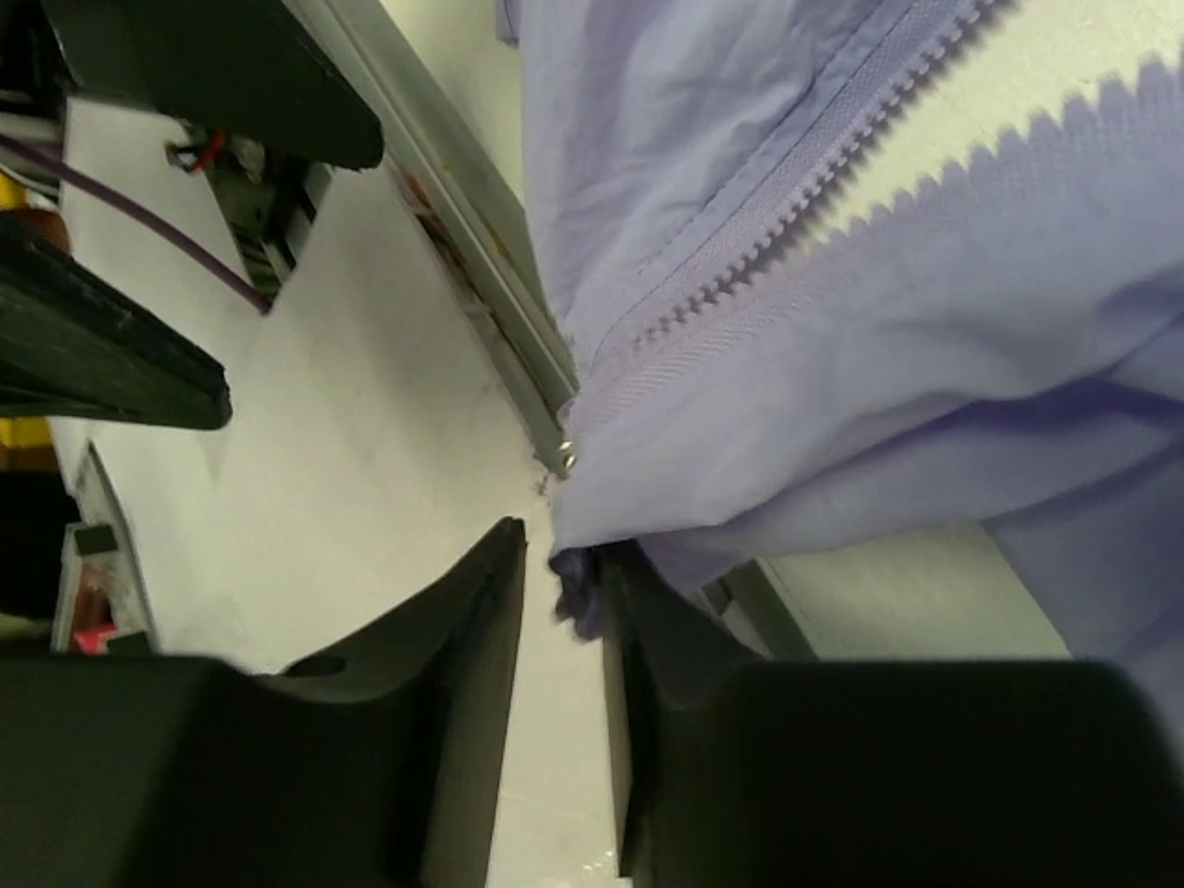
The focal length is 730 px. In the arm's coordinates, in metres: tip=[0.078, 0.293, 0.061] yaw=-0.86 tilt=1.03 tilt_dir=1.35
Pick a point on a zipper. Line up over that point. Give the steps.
Zipper: at (626, 346)
Going straight down, the gripper lands at: (698, 505)
Offset right in the picture ≈ 0.000 m
Offset up in the picture ≈ 0.038 m
Picture right, in the arm's axes = (cos(yaw), sin(yaw)) = (cos(-0.86), sin(-0.86)) = (0.652, -0.758)
Picture up, in the arm's axes = (-sin(yaw), cos(yaw)) = (0.758, 0.652)
Move = offset right · picture right + offset up · picture up = 0.000 · (0.652, -0.758) + 0.038 · (0.758, 0.652) = (0.029, 0.025) m
New position = tip + move = (0.078, 0.293) + (0.029, 0.025) = (0.107, 0.318) m
Length of the move = √(0.029² + 0.025²) = 0.038 m
Lined up already (within 0.02 m)? 0.038 ≥ 0.02, so no
